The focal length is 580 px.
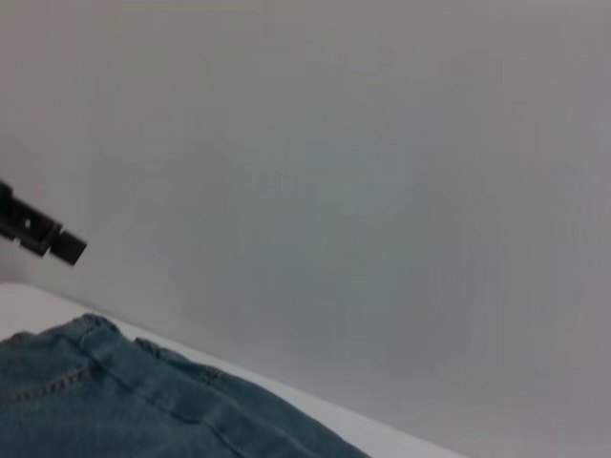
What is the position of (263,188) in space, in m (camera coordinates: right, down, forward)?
(-0.048, -0.041, 0.561)

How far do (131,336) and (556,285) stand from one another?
1.519 ft

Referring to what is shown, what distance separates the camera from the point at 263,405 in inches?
17.11

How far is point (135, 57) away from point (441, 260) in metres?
0.422

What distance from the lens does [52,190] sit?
2.532 feet

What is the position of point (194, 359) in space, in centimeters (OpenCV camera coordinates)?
(-12.4, 13.5, 60.9)

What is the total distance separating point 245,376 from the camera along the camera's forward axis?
0.575 m

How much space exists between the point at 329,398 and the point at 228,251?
0.179 metres

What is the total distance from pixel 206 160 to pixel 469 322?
1.028 ft

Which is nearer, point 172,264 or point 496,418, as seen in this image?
point 496,418

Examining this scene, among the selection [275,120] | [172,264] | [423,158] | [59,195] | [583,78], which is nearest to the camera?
[583,78]

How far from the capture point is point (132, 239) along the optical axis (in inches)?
26.99

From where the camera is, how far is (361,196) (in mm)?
496

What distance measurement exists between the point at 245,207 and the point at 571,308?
0.311 m

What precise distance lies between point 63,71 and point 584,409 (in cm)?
68.2

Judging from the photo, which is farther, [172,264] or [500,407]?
[172,264]

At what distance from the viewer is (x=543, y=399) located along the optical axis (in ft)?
1.369

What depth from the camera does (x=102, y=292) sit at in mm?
731

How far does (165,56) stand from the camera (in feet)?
2.059

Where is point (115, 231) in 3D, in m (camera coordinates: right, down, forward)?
(-0.239, 0.001, 0.704)

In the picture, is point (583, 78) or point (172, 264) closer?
point (583, 78)

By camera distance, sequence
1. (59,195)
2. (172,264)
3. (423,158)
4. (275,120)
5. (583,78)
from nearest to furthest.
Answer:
(583,78) → (423,158) → (275,120) → (172,264) → (59,195)

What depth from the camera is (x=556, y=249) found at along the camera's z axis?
0.402 m
